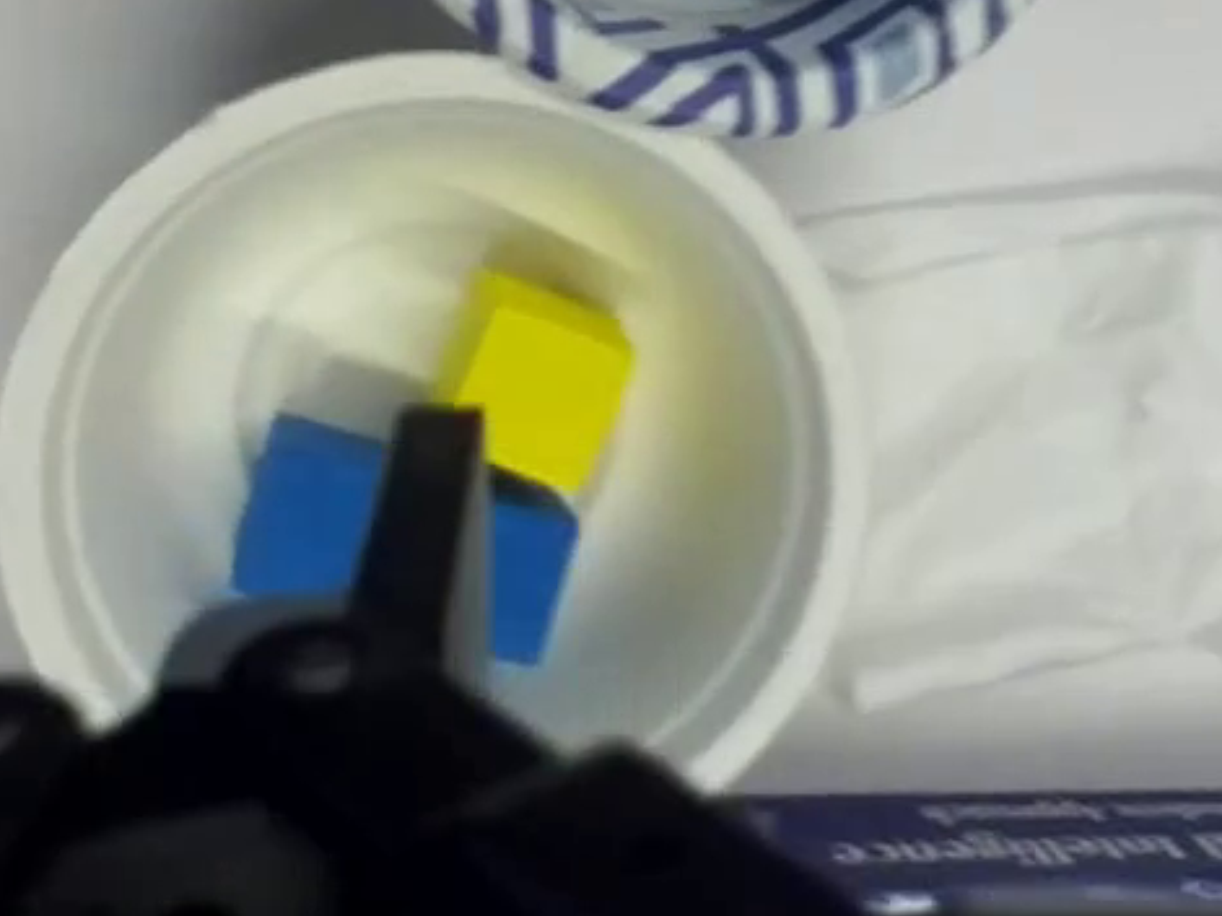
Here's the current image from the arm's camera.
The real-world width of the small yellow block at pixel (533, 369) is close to 4 centimetres.
